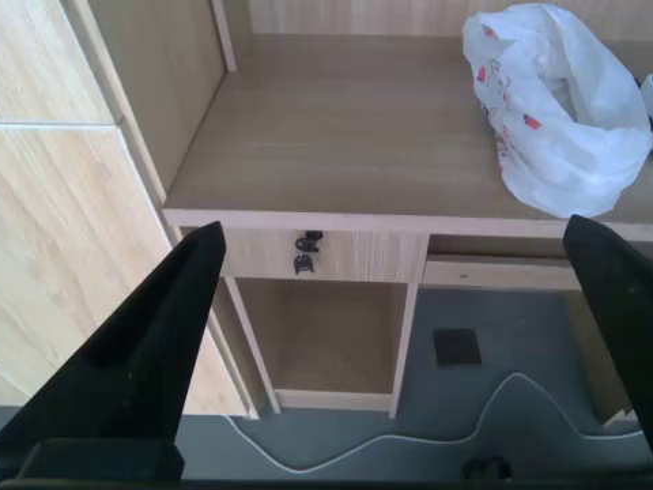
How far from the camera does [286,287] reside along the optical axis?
98.7 centimetres

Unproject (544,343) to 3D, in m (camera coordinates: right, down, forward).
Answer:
(0.562, 0.254, 1.107)

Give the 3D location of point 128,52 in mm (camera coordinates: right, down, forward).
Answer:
(-192, -187, 445)

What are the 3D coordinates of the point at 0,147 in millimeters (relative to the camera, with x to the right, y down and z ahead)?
(-334, -100, 475)

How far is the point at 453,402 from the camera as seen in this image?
3.384 feet

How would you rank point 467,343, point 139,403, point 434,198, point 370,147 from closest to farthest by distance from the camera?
point 139,403, point 434,198, point 370,147, point 467,343

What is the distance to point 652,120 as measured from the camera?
0.563m

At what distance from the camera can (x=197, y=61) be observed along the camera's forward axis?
0.618 meters

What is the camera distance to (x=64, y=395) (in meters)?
0.077

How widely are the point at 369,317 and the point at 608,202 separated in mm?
658

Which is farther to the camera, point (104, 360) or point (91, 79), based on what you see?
point (91, 79)

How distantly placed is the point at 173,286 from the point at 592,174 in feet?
1.519

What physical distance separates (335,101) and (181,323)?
609 mm

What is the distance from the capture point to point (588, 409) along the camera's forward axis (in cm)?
100.9

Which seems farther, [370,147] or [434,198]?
[370,147]

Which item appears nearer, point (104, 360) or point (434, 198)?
point (104, 360)

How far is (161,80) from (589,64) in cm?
55.5

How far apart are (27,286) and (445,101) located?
661mm

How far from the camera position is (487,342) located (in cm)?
111.6

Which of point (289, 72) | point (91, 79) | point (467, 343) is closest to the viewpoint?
point (91, 79)

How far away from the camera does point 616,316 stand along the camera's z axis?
99mm

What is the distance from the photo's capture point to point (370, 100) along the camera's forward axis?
26.18 inches

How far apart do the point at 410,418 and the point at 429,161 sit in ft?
2.220
